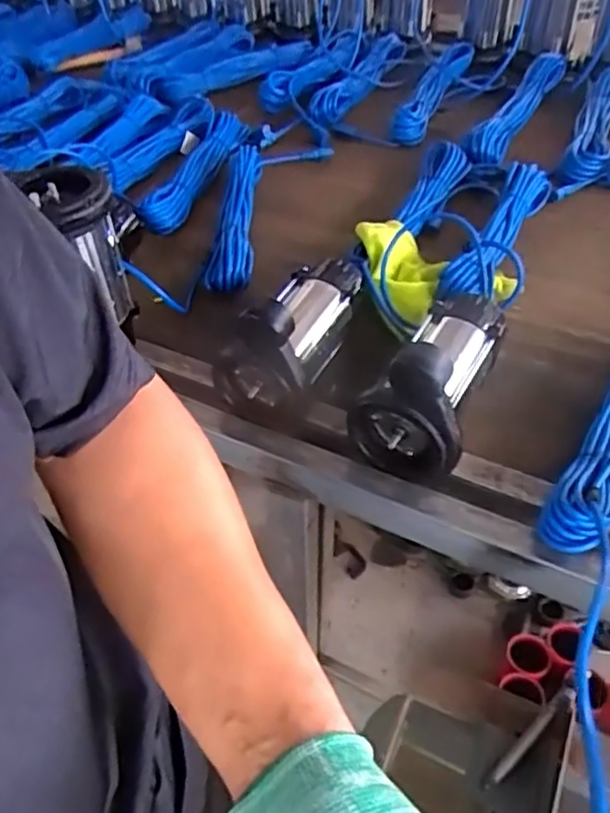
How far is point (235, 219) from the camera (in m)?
1.018
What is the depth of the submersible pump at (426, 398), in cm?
75.0
